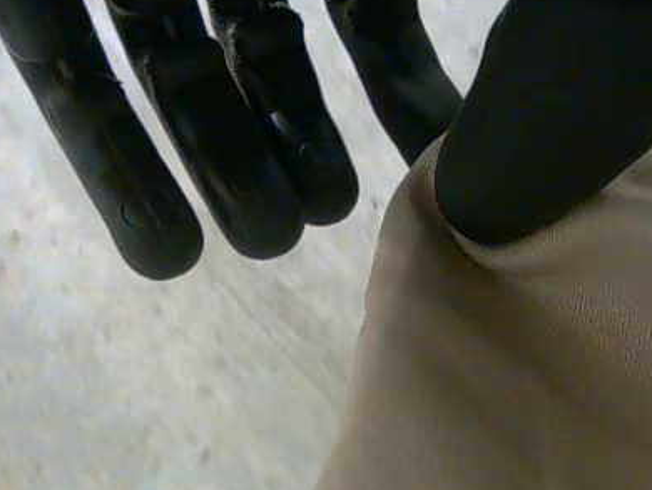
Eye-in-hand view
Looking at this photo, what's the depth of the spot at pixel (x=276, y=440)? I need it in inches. It's about 24.8 inches away.
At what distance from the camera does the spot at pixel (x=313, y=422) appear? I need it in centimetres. It's 64.2 centimetres away.
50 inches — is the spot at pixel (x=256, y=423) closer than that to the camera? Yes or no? yes
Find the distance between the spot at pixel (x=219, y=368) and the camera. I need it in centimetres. 65.4 centimetres, roughly.
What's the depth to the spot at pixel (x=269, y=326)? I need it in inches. Close to 26.8 inches.
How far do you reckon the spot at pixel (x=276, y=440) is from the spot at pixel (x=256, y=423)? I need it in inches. approx 1.0 inches
